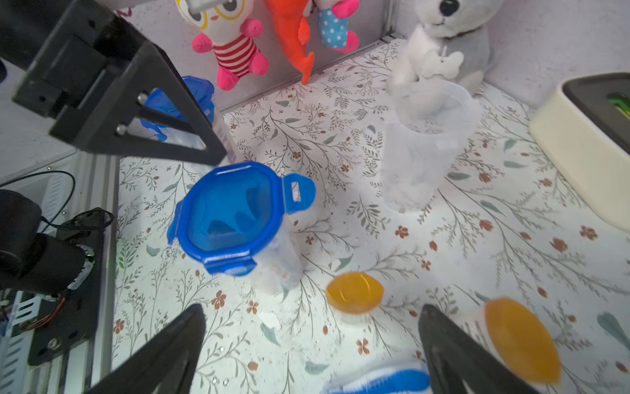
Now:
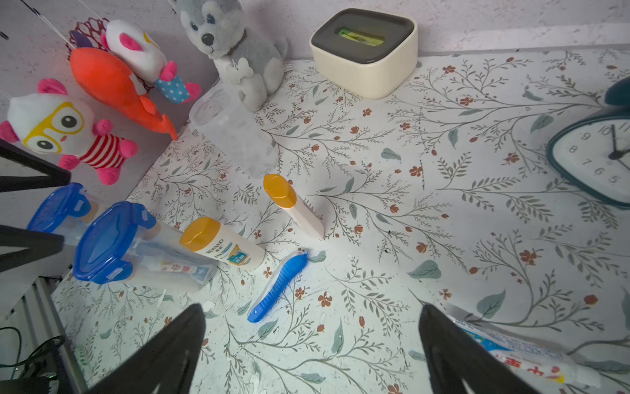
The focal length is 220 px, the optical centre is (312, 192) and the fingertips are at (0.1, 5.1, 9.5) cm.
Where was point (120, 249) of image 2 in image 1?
[253, 245]
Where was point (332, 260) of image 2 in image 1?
out of view
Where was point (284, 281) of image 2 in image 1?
[388, 388]
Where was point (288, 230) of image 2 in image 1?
[410, 312]
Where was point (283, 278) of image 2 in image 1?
[387, 383]
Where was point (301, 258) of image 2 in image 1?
[424, 377]
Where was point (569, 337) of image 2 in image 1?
out of view
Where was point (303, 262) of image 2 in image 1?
[424, 384]
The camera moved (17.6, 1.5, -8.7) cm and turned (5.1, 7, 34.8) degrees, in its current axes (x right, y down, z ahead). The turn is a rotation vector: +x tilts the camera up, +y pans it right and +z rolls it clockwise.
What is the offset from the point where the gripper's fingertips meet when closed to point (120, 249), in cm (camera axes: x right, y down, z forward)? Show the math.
Same point in image 1: (253, 245)
Lens distortion: small
Without the rotation = (253, 245) rotated by (-5.1, -7, -34.8) degrees = (273, 301)
Disparity in x = 273 − 120 = 153 px
Pixels from centre = 273 − 312 = -39 px
Depth = (focal length × move right − pixels from centre × move ahead) / disparity = (220 × 17.6 − (-39) × (-8.7)) / 153 = (3872 − 339.3) / 153 = 3532.7 / 153 = 23.1 cm
Right of the camera ≈ -20.2 cm
Down from the camera ≈ 5.6 cm
From the fingertips = (right, down, depth) − fingertips = (-20.2, 5.6, 23.1) − (0.1, 5.1, 9.5) = (-20.3, 0.5, 13.6) cm
Between the fingers? no
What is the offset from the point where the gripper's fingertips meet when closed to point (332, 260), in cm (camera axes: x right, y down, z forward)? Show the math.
Same point in image 1: out of view, so can't triangulate
Depth ≈ 29.4 cm
Right of the camera ≈ 2.7 cm
Down from the camera ≈ 8.5 cm
From the fingertips = (right, down, depth) − fingertips = (2.7, 8.5, 29.4) − (0.1, 5.1, 9.5) = (2.6, 3.4, 19.9) cm
Between the fingers? no
